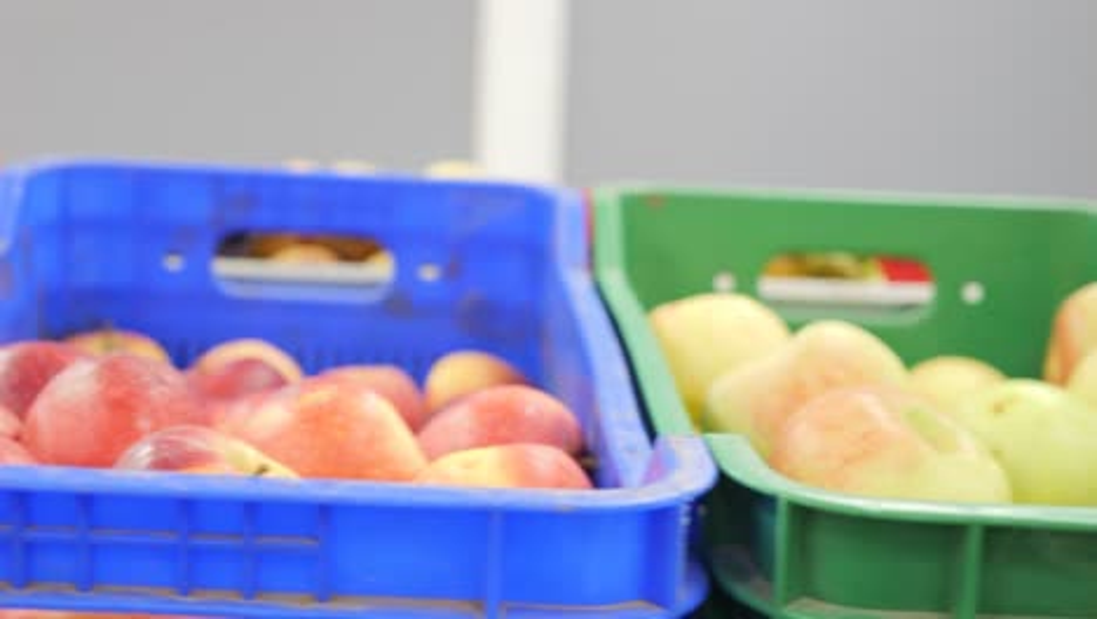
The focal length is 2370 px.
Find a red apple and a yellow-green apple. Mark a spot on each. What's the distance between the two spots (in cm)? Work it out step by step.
Red apple: at (329, 432), depth ~ 85.8 cm
Yellow-green apple: at (887, 449), depth ~ 83.6 cm
Difference across the image ~ 19.9 cm
Depth difference = 85.8 - 83.6 = 2.2 cm
Straight-line distance = sqrt(difference across the image**2 + depth difference**2) = sqrt(19.9**2 + 2.2**2) = 20.0 cm
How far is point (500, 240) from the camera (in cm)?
118.0
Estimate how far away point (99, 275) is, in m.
1.175
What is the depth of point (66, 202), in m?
1.165
